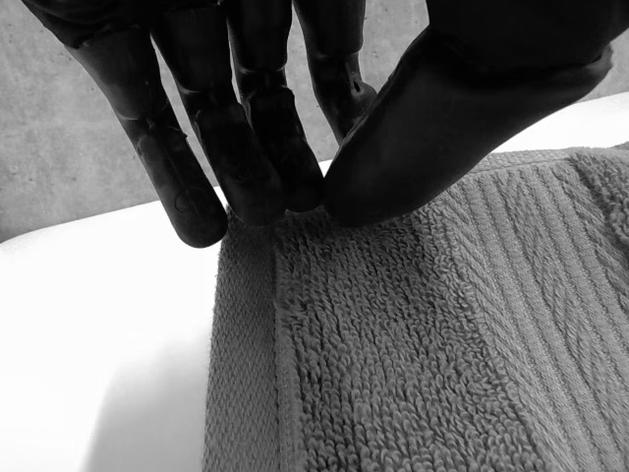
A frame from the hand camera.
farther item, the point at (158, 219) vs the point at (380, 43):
point at (380, 43)
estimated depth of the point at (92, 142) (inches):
21
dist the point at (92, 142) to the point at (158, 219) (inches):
6
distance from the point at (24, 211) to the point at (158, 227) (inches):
8
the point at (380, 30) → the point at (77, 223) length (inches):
21
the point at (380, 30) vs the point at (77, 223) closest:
point at (77, 223)
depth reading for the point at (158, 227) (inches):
19
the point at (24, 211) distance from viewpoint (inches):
20
